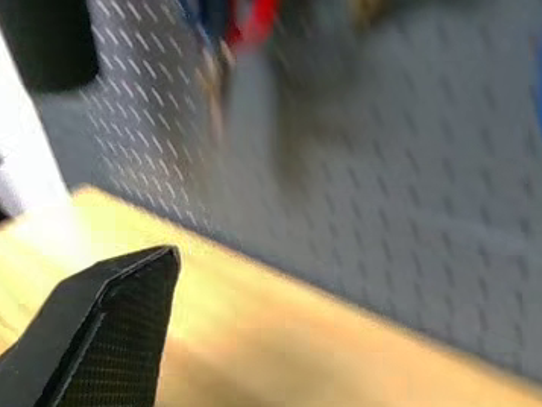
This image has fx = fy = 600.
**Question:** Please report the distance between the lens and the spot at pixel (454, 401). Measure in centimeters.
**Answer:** Roughly 34.6 cm.

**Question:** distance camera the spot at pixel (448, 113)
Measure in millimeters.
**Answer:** The depth is 315 mm.

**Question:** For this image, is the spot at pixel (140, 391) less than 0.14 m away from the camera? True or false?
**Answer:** True

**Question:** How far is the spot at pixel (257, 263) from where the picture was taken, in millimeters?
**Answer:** Close to 538 mm.

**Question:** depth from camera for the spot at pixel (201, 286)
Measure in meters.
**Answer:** Close to 0.489 m.

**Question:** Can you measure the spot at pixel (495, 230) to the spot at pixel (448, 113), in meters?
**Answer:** The distance is about 0.075 m.

